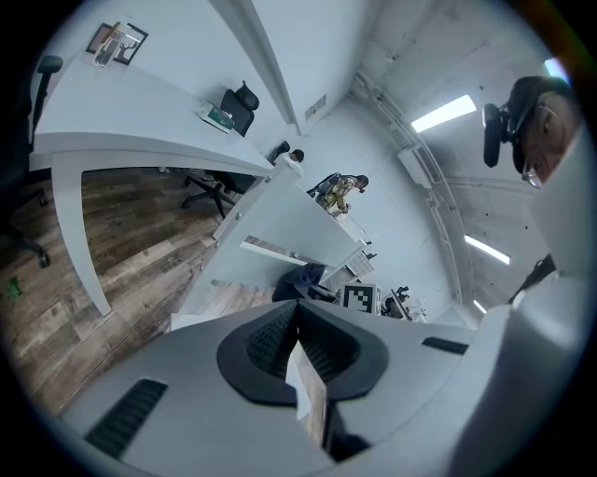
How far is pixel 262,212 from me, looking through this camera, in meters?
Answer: 0.17
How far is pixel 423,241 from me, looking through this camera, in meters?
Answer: 3.10
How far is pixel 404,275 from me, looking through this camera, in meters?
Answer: 3.44
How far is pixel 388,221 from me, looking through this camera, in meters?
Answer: 3.08
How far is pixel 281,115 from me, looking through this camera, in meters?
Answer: 1.74
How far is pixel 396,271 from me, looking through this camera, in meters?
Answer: 3.44
